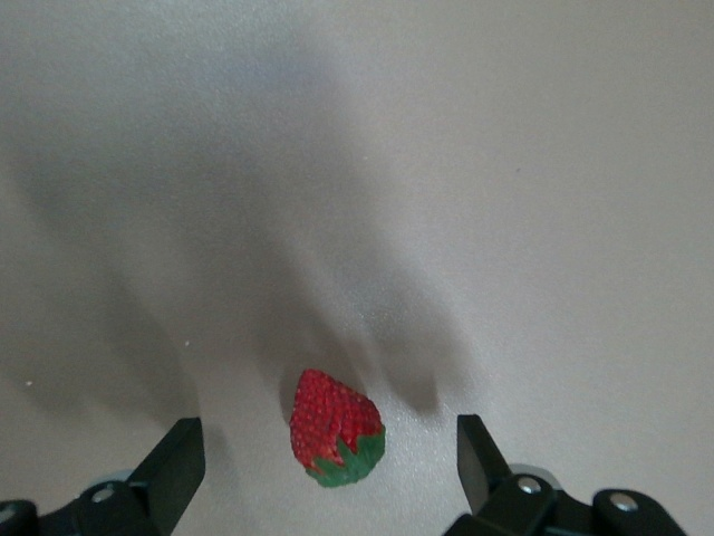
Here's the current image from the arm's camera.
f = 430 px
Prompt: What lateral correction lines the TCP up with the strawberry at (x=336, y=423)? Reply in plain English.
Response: I need to move sideways to line up with the strawberry at (x=336, y=423), and the move is 0.003 m to the right.

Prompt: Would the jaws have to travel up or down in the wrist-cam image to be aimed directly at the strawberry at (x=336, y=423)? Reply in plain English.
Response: In the wrist camera image, pointing straight at the strawberry at (x=336, y=423) requires the gripper to move up.

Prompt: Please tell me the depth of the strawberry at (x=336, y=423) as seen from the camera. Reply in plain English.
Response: The strawberry at (x=336, y=423) appears at a camera distance of 0.136 m.

